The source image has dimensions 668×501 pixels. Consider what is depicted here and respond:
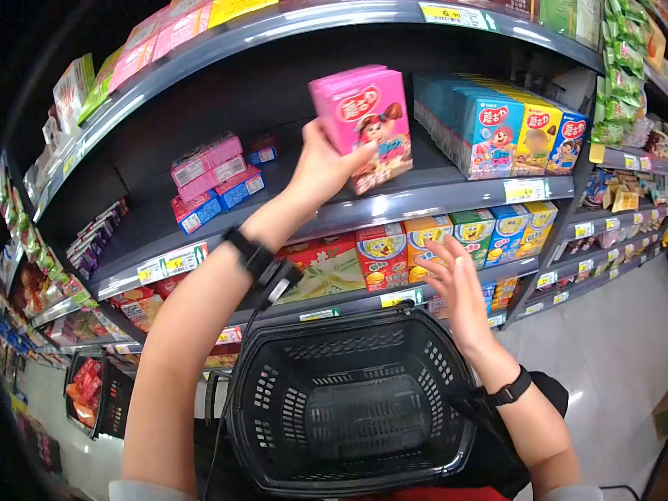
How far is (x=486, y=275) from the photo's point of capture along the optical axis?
0.640 metres

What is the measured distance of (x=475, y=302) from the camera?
0.228m

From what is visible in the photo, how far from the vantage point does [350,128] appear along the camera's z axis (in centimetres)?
25.2

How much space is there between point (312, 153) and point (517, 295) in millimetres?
760

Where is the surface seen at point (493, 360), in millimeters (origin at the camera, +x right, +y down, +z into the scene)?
(165, 117, 216)

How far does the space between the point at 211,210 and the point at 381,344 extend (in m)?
0.472

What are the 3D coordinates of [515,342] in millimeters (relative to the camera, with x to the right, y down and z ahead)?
(648, 330, 720)

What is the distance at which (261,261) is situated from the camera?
0.834ft

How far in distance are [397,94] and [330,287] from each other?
1.355 feet

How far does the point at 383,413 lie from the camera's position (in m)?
0.657

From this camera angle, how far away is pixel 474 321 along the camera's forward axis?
22.3cm

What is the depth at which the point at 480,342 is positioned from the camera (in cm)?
22.2

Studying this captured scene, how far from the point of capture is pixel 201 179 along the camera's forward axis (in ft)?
1.369

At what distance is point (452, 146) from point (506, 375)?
0.363 m

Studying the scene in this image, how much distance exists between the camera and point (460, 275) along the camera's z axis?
0.773ft

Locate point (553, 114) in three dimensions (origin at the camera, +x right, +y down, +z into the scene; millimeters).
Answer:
(325, -227, 248)
